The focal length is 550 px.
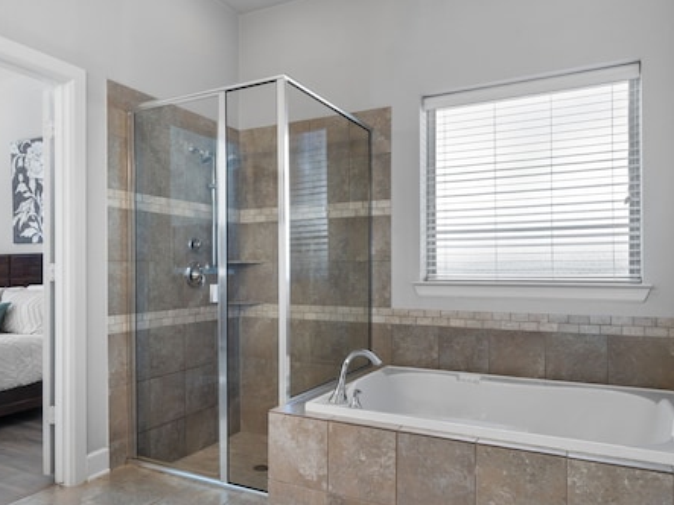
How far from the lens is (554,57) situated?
290cm

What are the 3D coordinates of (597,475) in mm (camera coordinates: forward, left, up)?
(1794, -832, -715)

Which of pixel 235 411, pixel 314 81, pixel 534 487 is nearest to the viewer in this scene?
pixel 534 487

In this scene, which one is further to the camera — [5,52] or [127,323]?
[127,323]

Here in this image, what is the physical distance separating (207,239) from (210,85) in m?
1.31

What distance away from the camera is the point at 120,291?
9.40ft

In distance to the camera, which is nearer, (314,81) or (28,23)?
(28,23)

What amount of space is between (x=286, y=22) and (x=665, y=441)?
10.3 feet

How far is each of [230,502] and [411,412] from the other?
1048mm

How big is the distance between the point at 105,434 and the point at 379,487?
1.50 metres

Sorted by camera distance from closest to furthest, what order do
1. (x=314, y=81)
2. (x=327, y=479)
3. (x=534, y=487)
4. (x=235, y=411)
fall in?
1. (x=534, y=487)
2. (x=327, y=479)
3. (x=235, y=411)
4. (x=314, y=81)

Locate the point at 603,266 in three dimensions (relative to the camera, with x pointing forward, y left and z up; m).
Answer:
(2.82, -1.33, -0.07)

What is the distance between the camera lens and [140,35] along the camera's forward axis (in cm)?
300

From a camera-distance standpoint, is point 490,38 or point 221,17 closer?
point 490,38

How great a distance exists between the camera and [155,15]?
123 inches

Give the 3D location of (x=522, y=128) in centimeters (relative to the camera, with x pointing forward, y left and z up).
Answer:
(303, -100, 67)

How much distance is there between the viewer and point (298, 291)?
2.72 metres

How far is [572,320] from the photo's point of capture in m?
2.83

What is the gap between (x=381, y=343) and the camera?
328 centimetres

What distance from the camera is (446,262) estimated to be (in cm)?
320

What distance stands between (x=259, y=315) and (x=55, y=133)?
51.4 inches

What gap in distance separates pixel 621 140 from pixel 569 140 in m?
0.24

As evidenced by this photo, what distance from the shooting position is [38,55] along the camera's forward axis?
95.7 inches
